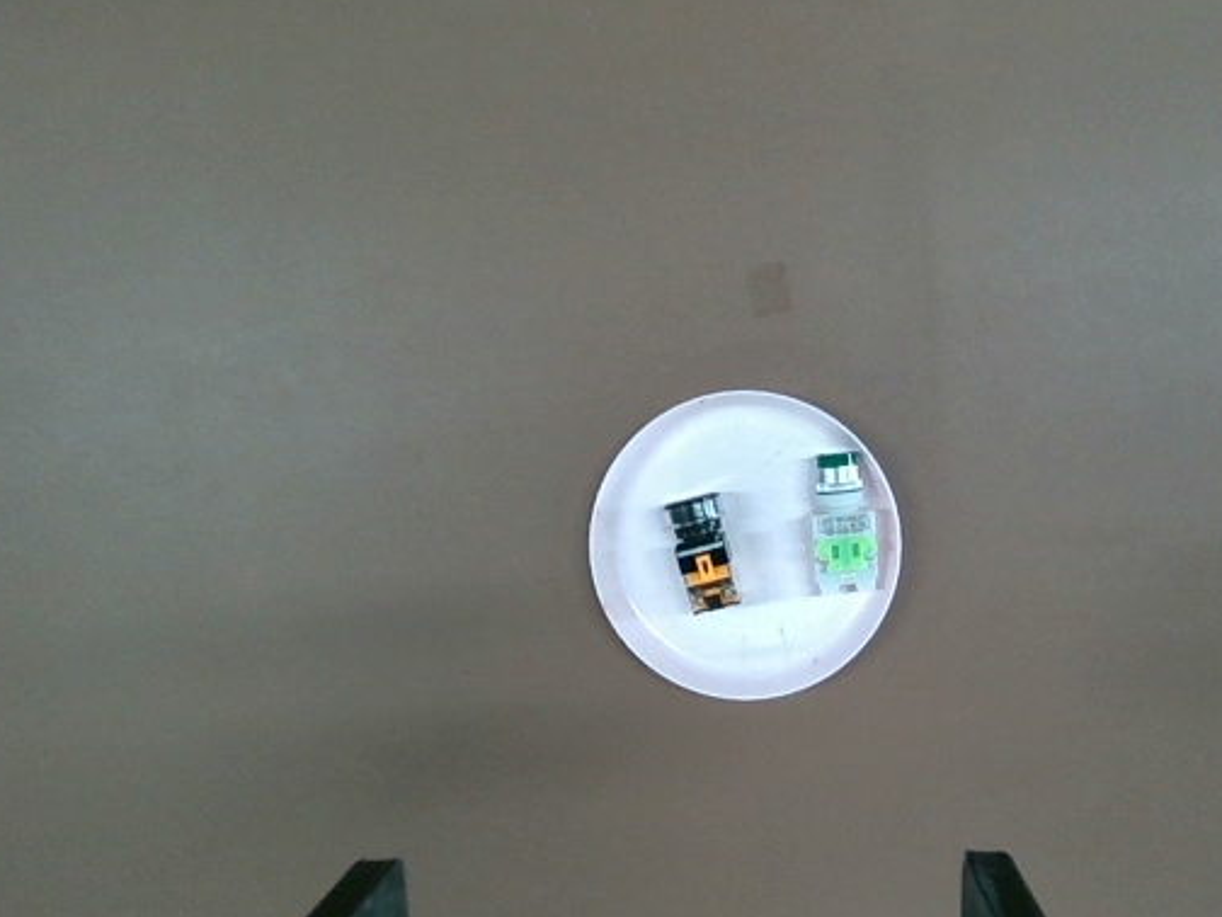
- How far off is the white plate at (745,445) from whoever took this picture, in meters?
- 0.565 m
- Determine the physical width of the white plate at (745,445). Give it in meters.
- 0.185 m
